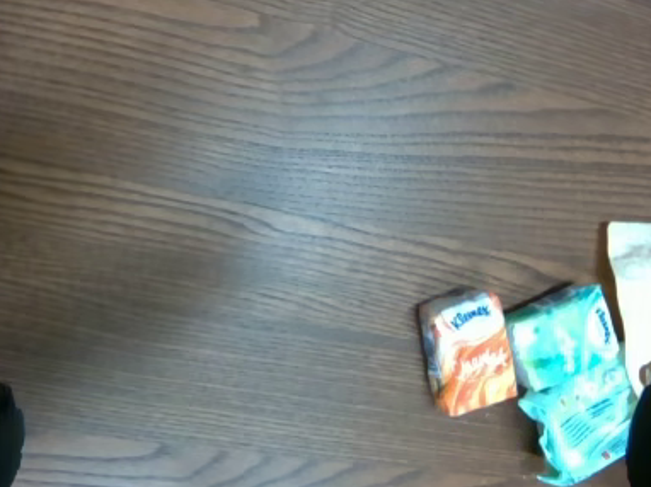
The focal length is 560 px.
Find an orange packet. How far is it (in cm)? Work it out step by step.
Position in the image: (466, 346)
Edge pixels: (455, 293), (478, 407)
Apparent size = sqrt((478 - 455)**2 + (407 - 293)**2) = 116 px
Physical size ~ 7.7 cm
Depth = focal length * physical size / apparent size = 560 * 7.7 / 116 = 37.2 cm
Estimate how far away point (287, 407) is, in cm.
37.1
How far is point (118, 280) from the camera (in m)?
0.35
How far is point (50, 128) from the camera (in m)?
0.34
